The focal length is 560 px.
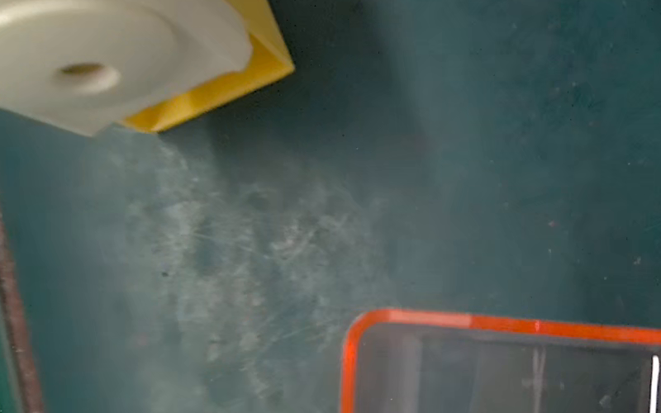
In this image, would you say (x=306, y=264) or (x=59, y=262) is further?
(x=59, y=262)

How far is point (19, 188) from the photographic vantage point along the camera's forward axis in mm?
214

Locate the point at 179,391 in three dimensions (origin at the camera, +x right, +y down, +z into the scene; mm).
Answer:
(-44, 55, 191)

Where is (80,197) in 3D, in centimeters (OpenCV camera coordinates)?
(-7.2, 0.0, 20.7)

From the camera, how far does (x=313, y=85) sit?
189 millimetres

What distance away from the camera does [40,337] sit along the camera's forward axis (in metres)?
0.206

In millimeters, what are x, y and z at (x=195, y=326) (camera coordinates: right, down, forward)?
(-39, 36, 192)

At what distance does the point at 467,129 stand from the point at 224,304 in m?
0.091

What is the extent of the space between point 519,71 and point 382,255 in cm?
6.8

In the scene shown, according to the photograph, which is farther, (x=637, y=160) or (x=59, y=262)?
(x=59, y=262)

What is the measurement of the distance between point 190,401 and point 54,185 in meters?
0.075

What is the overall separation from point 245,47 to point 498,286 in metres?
0.089

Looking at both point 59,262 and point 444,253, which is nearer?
point 444,253

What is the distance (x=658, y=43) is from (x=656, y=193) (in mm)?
43

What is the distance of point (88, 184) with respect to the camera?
0.207m

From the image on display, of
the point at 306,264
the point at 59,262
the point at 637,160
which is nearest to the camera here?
the point at 637,160

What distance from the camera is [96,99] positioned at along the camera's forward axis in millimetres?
144

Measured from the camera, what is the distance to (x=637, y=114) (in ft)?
0.518

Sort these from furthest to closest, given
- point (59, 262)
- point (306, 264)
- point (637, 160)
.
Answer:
point (59, 262) > point (306, 264) > point (637, 160)

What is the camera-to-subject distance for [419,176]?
6.92 inches

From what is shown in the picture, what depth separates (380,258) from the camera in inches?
6.95

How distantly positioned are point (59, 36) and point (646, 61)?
0.145 metres

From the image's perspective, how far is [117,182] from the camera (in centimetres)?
20.4
